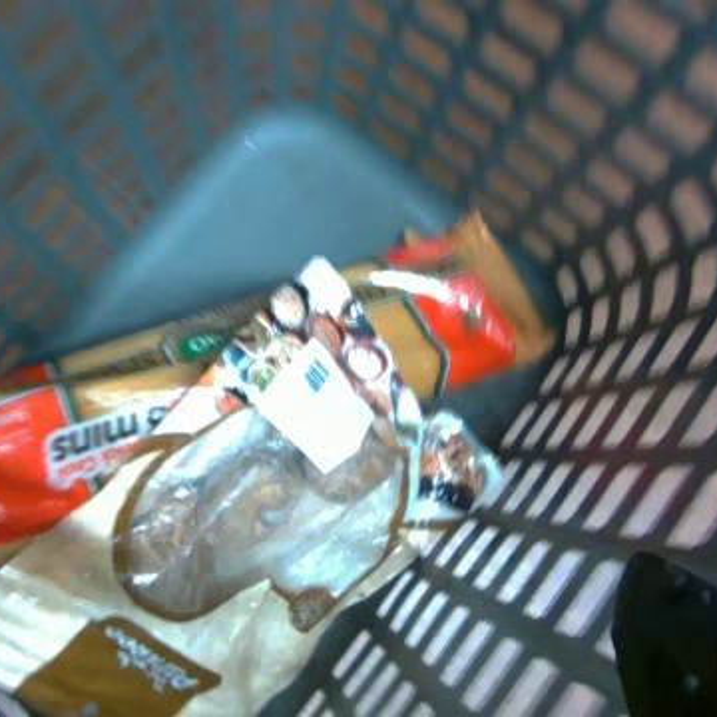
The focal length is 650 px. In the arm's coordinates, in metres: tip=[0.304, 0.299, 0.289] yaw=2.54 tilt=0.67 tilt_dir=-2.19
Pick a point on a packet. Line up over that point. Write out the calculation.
Packet: at (156, 614)
Going straight down, the gripper lands at: (256, 531)
Offset right in the image ≈ -0.043 m
Offset up in the image ≈ -0.036 m
Image right, in the arm's axes = (cos(yaw), sin(yaw)) = (cos(2.54), sin(2.54)) = (-0.824, 0.566)
Image up, in the arm's axes = (-sin(yaw), cos(yaw)) = (-0.566, -0.824)
Move = offset right * image right + offset up * image up = -0.043 * (-0.824, 0.566) + (-0.036) * (-0.566, -0.824) = (0.056, 0.005) m
Target = tip + move = (0.304, 0.299) + (0.056, 0.005) = (0.360, 0.304) m
Distance to move = sqrt(0.056^2 + 0.005^2) = 0.056 m
Lined up already (within 0.02 m)? 0.056 >= 0.02, so no
